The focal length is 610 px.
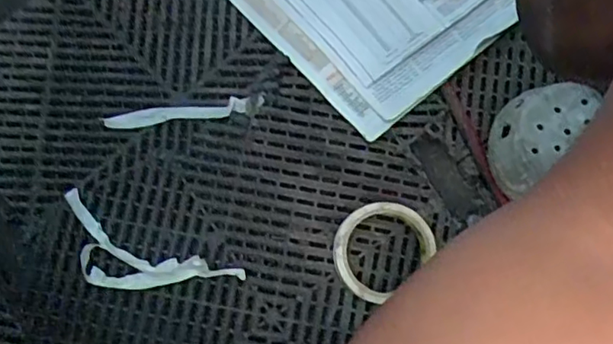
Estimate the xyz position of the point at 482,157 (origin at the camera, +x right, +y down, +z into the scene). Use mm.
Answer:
(182, -15, 634)

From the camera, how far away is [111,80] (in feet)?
2.077

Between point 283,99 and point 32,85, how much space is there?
262mm

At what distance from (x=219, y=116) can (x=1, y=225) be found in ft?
0.787

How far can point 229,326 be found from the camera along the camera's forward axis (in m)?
0.569

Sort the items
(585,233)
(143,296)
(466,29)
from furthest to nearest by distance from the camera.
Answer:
(466,29) > (143,296) > (585,233)

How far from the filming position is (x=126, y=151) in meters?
0.616

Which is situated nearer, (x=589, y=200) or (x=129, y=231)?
(x=589, y=200)

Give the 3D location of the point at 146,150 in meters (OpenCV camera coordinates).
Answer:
(-0.161, -0.022, 0.611)

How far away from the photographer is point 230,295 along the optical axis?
57.3 cm

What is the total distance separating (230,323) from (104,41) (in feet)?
1.053

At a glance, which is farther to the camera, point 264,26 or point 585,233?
point 264,26

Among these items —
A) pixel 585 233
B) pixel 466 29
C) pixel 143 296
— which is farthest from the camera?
pixel 466 29

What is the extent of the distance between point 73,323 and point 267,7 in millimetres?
366

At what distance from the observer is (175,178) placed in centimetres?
59.8

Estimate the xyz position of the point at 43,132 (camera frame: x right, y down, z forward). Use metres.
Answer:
(-0.269, -0.041, 0.618)

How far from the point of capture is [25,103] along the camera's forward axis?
62.2 centimetres

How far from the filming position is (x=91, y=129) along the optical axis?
62.0cm

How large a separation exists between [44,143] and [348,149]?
308 mm

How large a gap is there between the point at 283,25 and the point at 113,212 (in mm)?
255

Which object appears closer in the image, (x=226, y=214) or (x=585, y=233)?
(x=585, y=233)

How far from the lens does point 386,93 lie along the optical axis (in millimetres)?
607

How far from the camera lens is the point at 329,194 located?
595 millimetres
